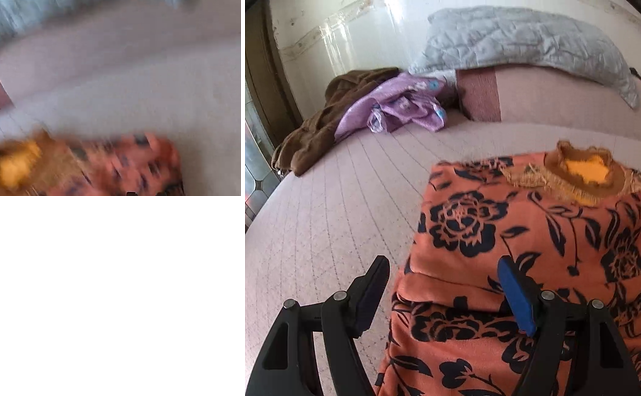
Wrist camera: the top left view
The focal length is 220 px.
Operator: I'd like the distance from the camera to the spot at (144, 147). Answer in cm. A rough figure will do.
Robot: 21 cm
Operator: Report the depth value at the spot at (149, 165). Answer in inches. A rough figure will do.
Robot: 7 in
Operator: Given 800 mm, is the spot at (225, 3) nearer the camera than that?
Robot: yes
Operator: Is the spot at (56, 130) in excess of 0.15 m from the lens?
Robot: yes
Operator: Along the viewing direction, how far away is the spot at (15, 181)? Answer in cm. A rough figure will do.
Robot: 26 cm
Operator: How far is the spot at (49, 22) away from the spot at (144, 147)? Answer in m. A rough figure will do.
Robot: 0.34 m
